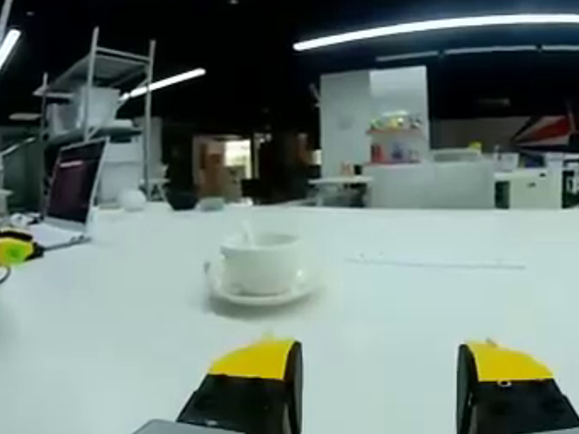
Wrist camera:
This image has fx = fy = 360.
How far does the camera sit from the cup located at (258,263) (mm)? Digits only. 393
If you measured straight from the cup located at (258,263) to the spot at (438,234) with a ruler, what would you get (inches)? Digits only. 18.7
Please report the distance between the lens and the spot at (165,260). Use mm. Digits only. 645
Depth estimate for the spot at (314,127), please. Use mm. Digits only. 5649
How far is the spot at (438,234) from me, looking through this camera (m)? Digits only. 0.715
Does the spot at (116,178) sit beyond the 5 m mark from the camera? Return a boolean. false
